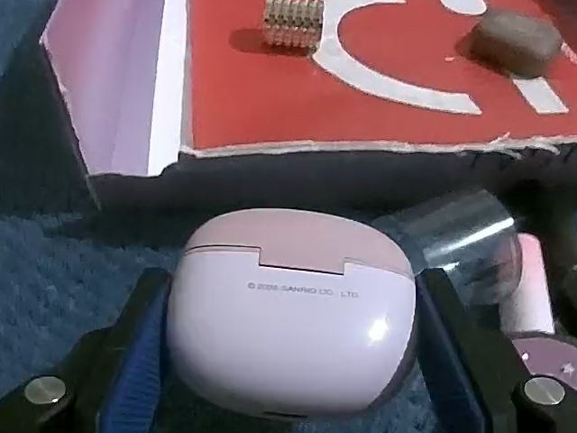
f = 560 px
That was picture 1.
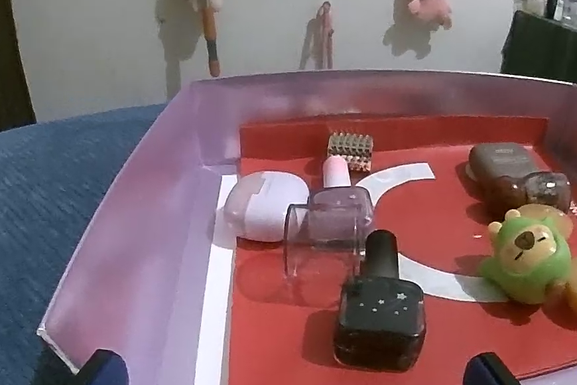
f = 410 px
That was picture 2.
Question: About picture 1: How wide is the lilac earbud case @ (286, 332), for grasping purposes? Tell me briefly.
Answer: 0.048 m, roughly.

